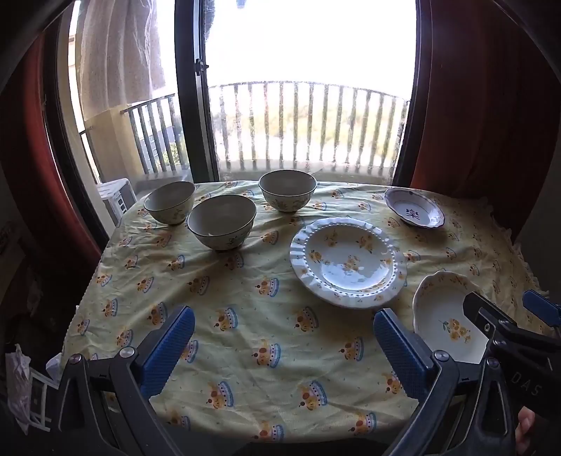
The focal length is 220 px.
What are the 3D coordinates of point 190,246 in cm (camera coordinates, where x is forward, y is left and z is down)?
(40.7, 18.5, 0.3)

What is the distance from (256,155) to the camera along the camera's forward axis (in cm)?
194.5

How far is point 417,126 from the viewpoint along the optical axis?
56.8 cm

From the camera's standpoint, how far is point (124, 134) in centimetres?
171.2

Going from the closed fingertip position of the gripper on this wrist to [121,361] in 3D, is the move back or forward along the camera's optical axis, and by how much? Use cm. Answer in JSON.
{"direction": "back", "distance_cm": 7.5}

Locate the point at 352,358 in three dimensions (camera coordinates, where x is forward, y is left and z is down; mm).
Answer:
(255, -94, 154)

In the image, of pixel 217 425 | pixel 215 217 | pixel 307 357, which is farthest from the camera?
pixel 215 217

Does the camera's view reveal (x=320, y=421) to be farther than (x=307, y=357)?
No

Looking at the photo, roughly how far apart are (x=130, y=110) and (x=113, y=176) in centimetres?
80.5

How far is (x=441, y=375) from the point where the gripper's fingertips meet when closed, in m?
0.099

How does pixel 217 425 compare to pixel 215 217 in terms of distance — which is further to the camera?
pixel 215 217

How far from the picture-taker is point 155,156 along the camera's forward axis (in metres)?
2.063

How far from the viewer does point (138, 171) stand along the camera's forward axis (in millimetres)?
2114

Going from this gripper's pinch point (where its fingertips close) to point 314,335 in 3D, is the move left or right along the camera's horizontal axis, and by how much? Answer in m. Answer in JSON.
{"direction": "right", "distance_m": 0.045}

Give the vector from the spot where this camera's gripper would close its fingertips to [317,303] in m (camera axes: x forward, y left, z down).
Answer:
(0.190, -0.053, 0.055)

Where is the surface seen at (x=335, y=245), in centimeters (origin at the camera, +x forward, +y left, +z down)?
(40.0, -9.9, 0.1)

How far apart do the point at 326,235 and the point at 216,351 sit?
280mm

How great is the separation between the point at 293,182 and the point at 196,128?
39.7 cm

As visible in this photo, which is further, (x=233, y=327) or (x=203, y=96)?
(x=203, y=96)

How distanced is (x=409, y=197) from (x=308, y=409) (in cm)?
56.7

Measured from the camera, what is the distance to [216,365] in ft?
0.811

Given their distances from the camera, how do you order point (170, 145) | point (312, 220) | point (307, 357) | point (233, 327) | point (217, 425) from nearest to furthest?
point (217, 425)
point (307, 357)
point (233, 327)
point (312, 220)
point (170, 145)

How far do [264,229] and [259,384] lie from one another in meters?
0.298

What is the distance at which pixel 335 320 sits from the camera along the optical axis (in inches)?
11.79

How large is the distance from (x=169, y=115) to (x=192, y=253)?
7.049ft

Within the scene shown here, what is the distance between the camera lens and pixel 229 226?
404 mm

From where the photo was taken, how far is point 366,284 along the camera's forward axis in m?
0.332
